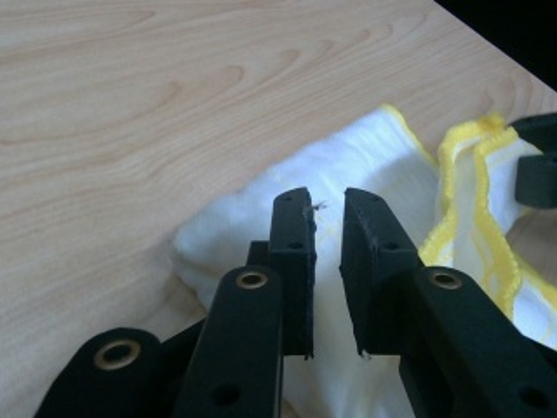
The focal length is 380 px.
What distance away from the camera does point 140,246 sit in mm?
144

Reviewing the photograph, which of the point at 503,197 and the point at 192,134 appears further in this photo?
the point at 192,134

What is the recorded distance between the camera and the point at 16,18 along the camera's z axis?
196mm

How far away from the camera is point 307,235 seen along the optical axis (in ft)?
0.273

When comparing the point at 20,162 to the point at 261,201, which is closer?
the point at 261,201

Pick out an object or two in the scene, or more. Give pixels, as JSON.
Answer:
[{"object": "towel", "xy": [375, 161]}]

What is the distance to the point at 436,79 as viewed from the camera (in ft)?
0.937

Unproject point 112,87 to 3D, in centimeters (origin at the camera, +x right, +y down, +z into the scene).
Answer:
(-8.1, -5.9, 18.7)

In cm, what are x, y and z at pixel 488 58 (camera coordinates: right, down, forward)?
(19.2, -13.8, 33.7)

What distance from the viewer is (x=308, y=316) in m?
0.078

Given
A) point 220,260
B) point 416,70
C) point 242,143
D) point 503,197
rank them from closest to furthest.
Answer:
point 220,260, point 503,197, point 242,143, point 416,70

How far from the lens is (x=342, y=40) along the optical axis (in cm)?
27.7

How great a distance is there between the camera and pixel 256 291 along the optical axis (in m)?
0.068

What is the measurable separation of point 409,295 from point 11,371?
114 mm

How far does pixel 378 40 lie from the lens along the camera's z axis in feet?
0.965

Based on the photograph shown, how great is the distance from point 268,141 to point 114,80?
82mm

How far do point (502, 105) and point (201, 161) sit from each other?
0.825 ft

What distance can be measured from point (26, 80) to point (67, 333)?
12.1 cm
